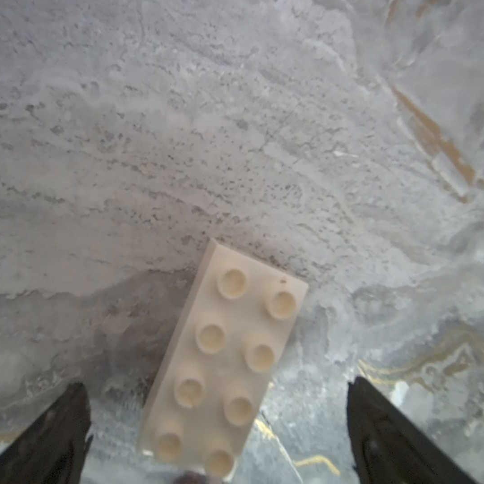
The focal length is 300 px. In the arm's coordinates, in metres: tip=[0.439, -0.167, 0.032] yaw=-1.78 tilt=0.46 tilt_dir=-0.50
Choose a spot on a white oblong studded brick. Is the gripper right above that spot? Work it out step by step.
White oblong studded brick: at (222, 361)
Spot straight below the gripper: (219, 391)
Gap right in the image ≈ 0.001 m
Gap up in the image ≈ 0.010 m
Image right, in the arm's axes = (cos(yaw), sin(yaw)) = (cos(-1.78), sin(-1.78)) = (-0.208, -0.978)
Image up, in the arm's axes = (-sin(yaw), cos(yaw)) = (0.978, -0.208)
Move = gap right × image right + gap up × image up = 0.001 × (-0.208, -0.978) + 0.010 × (0.978, -0.208) = (0.010, -0.003) m
Target = tip + move = (0.439, -0.167) + (0.010, -0.003) = (0.449, -0.170) m
Length of the move = √(0.010² + (-0.003)²) = 0.010 m
Lined up (within 0.02 m)? 0.010 < 0.02, so yes
